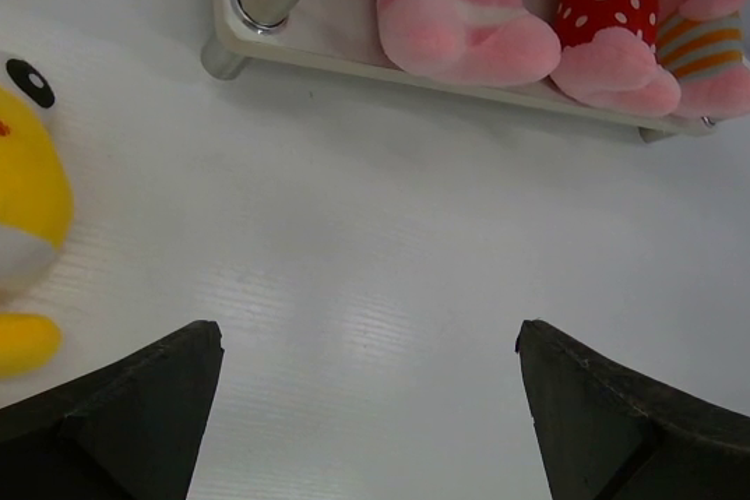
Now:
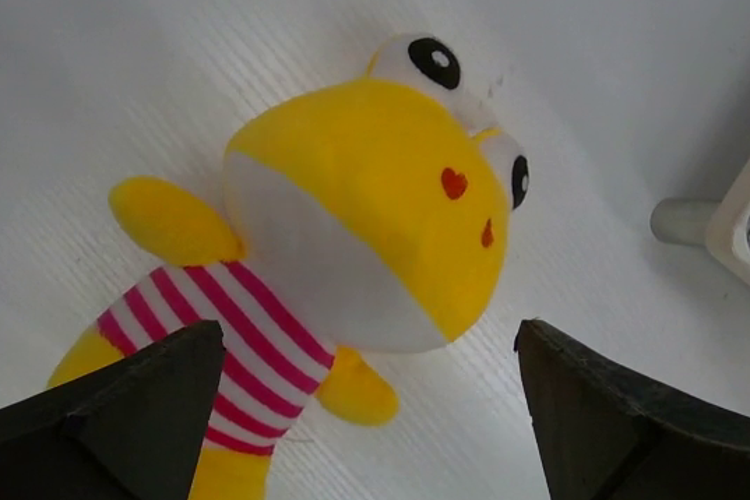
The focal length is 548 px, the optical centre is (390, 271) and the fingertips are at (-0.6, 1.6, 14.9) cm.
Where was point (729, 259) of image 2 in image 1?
[245, 46]
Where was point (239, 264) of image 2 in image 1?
out of view
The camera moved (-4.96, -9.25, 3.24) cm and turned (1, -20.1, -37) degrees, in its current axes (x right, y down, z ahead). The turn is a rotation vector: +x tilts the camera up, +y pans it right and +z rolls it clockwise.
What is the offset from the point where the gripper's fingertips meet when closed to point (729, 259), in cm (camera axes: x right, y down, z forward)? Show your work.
Match in image 1: (245, 46)
Lens distortion: small
Without the rotation = (245, 46) rotated by (-1, 20.1, 37) degrees = (590, 72)
Disparity in y = 72 - 259 = -187 px
Pixels from centre = 72 - 271 = -199 px
Depth = (focal length × move down - pixels from centre × move ahead) / disparity = (548 × (-9.25) - (-199) × 3.24) / (-187) = (-5069 - (-644.76)) / (-187) = -4424.24 / (-187) = 23.7 cm
Right of the camera ≈ 14.9 cm
Down from the camera ≈ -0.6 cm
From the fingertips = (right, down, depth) - fingertips = (14.9, -0.6, 23.7) - (-0.6, 1.6, 14.9) = (15.5, -2.2, 8.8) cm
Would closing now pinch that exact spot? no
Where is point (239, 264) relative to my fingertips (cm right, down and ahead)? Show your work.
Match in image 1: out of view, so can't triangulate
Depth ≈ 19.4 cm
Right of the camera = (x - centre x) × depth / focal length = (239 - 390) × 19.4 / 548 = -5.3 cm
Down from the camera = (y - centre y) × depth / focal length = (264 - 271) × 19.4 / 548 = -0.2 cm
From the fingertips = (right, down, depth) - fingertips = (-5.3, -0.2, 19.4) - (-0.6, 1.6, 14.9) = (-4.7, -1.8, 4.5) cm
Would closing now pinch that exact spot? no
